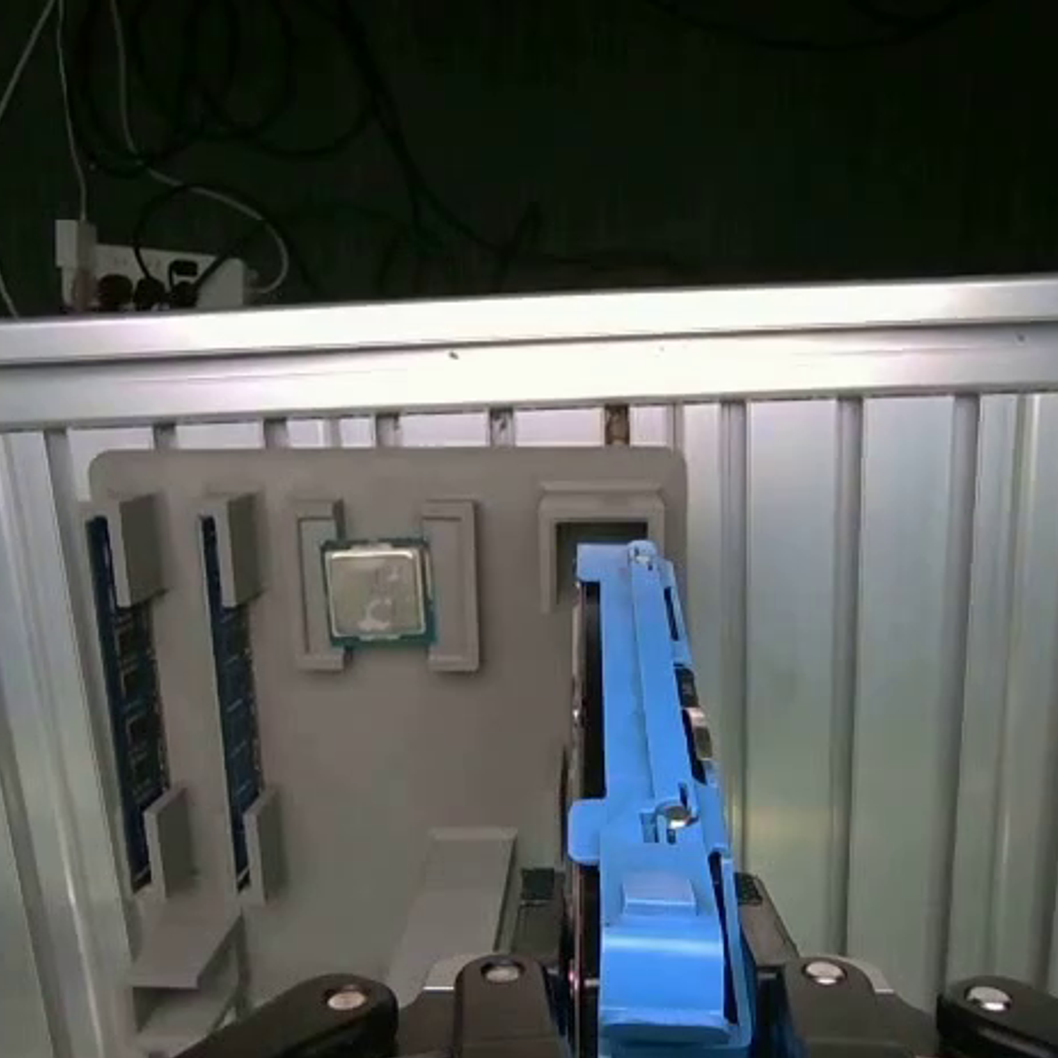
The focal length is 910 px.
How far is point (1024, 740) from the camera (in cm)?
33.5
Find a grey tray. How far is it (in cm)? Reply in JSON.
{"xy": [456, 777], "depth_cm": 33.3}
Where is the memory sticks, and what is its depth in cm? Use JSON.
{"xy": [129, 685], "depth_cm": 31.0}
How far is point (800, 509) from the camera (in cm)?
31.8
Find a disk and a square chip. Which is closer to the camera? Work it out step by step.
Disk: at (637, 731), depth ≈ 16.2 cm
Square chip: at (379, 594), depth ≈ 30.6 cm
Comparison: 16.2 < 30.6
Answer: disk
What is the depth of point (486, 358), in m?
0.308
